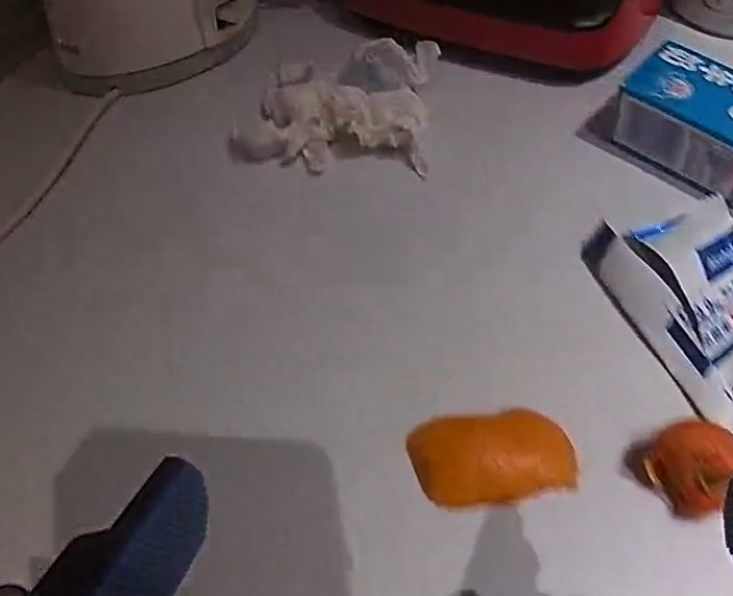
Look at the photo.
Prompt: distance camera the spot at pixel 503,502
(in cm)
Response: 20.4 cm.

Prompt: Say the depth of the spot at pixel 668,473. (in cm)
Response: 19.0 cm.

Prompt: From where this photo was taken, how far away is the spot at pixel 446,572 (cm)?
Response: 19.0 cm.

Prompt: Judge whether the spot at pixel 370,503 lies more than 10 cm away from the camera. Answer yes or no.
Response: Yes.

